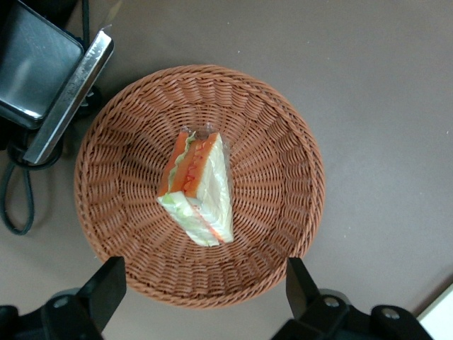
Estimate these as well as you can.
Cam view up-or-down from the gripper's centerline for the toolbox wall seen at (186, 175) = no toolbox wall in this image
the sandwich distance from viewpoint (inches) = 9.4
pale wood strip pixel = not in this picture
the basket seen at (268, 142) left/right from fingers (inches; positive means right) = 2.5
